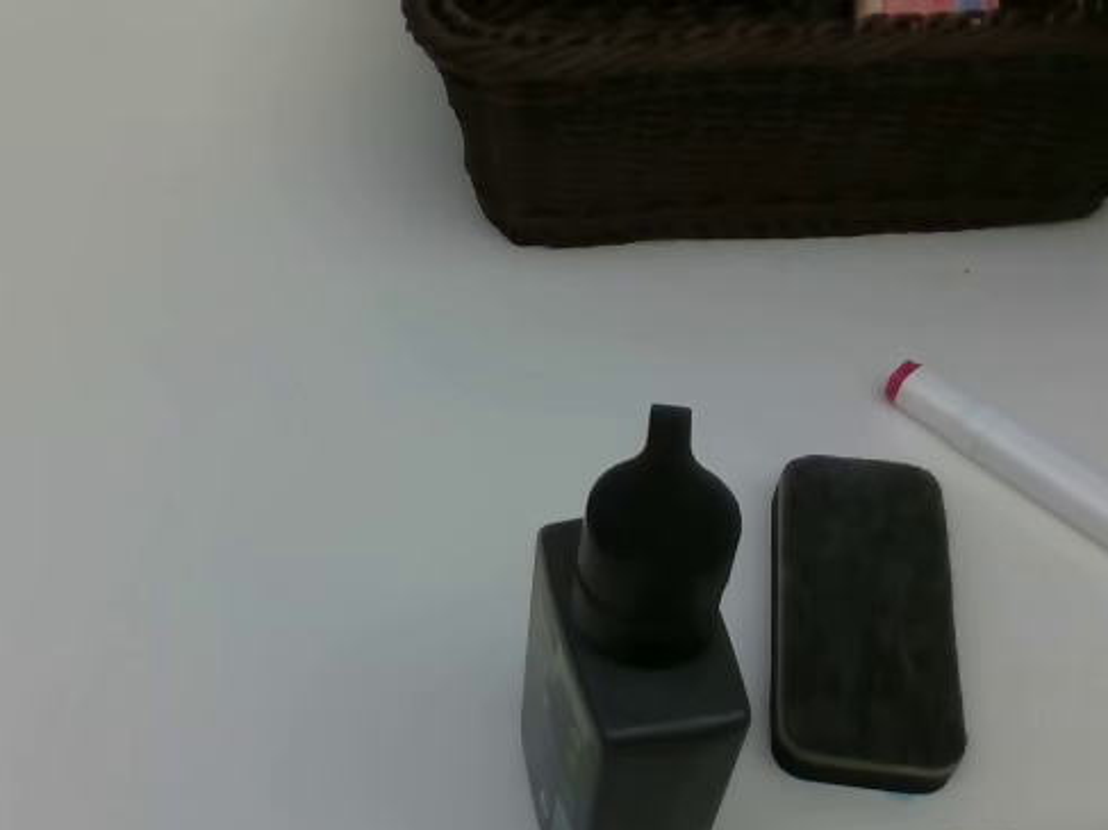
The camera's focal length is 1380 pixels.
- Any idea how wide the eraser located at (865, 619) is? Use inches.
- roughly 2.0 in
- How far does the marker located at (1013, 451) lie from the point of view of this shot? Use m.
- roughly 0.455 m
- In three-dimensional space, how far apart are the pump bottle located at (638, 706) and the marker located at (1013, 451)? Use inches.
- roughly 8.9 in
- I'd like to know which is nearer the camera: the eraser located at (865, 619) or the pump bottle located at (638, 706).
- the pump bottle
